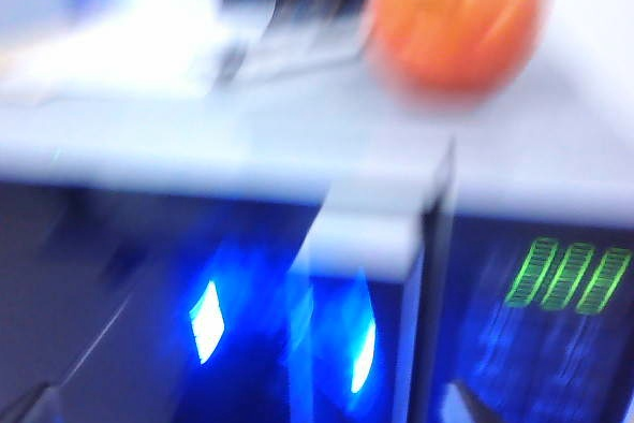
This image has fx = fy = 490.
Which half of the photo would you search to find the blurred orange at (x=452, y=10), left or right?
right
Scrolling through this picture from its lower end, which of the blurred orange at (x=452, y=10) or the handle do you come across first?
the handle
